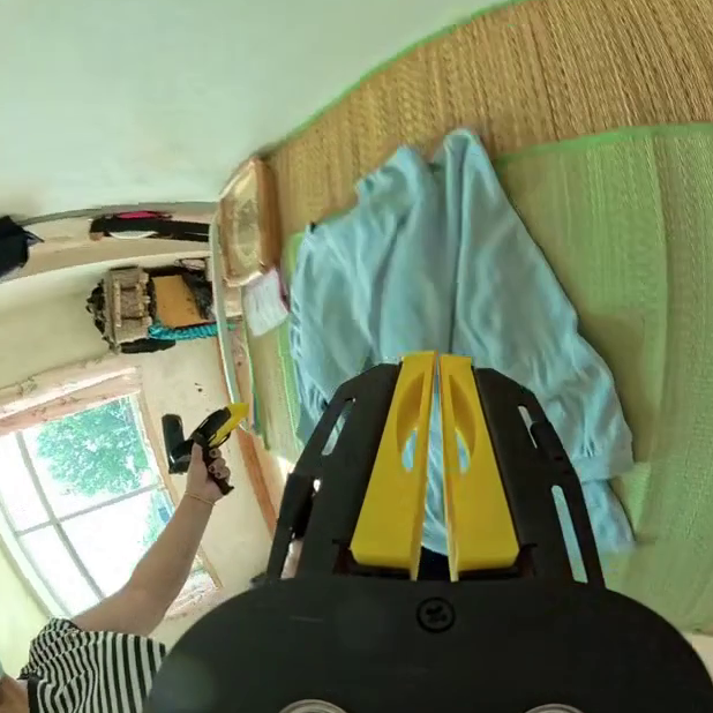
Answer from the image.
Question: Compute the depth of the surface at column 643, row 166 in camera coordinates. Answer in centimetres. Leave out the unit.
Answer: 22

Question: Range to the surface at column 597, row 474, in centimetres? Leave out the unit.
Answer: 31

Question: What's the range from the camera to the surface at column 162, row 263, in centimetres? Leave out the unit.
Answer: 217

